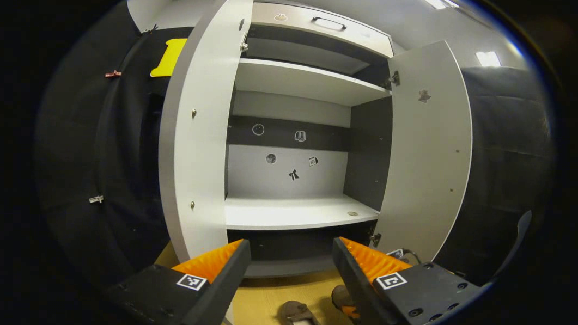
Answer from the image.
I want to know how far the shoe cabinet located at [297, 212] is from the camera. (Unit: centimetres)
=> around 50.4 centimetres
